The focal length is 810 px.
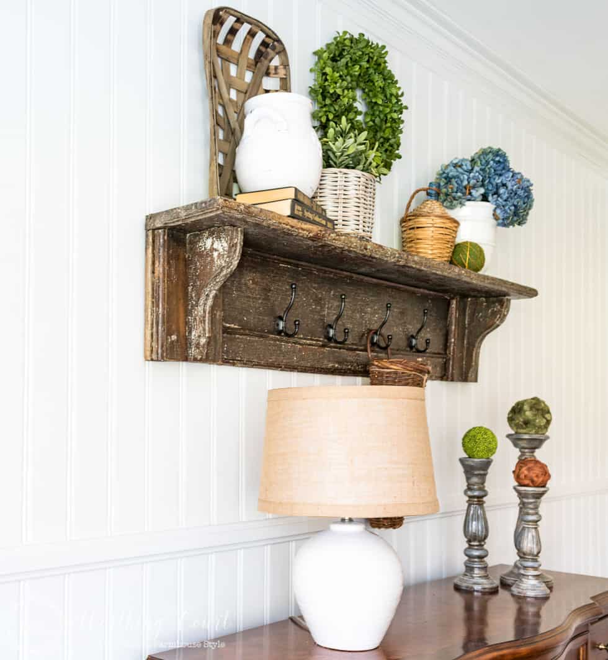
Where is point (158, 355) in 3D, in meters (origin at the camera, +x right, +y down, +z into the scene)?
(-0.29, 0.05, 1.60)

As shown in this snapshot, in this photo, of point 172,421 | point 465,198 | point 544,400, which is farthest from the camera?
point 544,400

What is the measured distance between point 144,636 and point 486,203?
1502 mm

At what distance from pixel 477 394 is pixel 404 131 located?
87 cm

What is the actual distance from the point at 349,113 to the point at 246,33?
317 millimetres

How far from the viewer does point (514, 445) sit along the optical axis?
2.30 metres

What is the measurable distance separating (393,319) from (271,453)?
79 cm

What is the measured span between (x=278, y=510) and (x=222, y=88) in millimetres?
901

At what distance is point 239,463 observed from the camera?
180 centimetres

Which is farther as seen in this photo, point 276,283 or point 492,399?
point 492,399

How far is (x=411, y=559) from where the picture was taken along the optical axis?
7.51 feet

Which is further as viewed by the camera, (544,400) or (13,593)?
(544,400)

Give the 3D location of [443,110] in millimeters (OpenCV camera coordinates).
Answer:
(433, -684, 2533)

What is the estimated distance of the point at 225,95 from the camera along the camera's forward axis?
5.80ft

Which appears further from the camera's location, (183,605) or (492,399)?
(492,399)

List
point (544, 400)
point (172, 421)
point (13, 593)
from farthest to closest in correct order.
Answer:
point (544, 400) > point (172, 421) > point (13, 593)

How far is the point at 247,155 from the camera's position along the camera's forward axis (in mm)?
1706

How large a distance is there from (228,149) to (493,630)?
1186mm

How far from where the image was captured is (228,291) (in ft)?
5.74

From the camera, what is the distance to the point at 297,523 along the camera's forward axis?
1.94 m

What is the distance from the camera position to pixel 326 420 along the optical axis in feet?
4.86

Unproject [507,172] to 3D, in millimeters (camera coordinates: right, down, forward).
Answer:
(600, -463, 2395)

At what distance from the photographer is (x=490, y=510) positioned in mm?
2670
